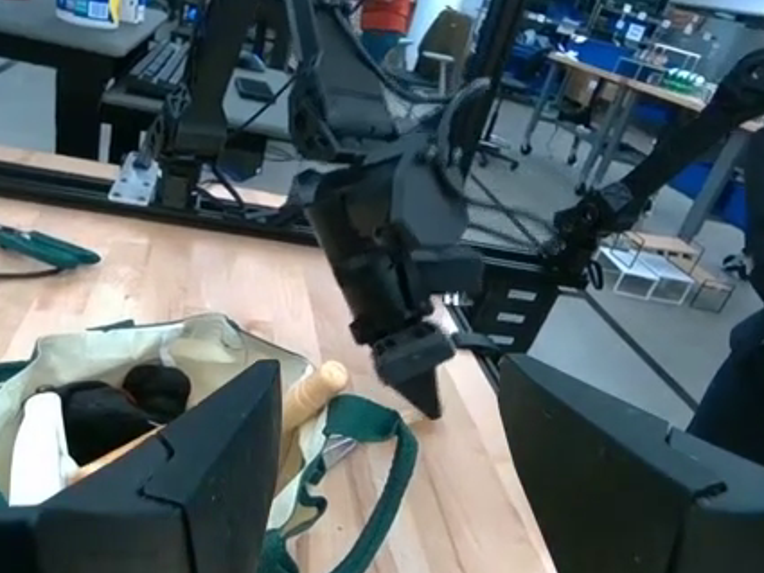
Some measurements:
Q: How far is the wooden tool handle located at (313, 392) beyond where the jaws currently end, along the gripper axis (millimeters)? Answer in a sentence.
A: In the pointing direction, the distance still to close between the jaws and the wooden tool handle located at (313, 392) is 165mm.
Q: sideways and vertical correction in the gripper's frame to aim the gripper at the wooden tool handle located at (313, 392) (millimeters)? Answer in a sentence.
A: The in-plane displacement from the gripper axis to the wooden tool handle located at (313, 392) amounts to 20mm left and 104mm down.
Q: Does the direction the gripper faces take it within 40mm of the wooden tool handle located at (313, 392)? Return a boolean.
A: false
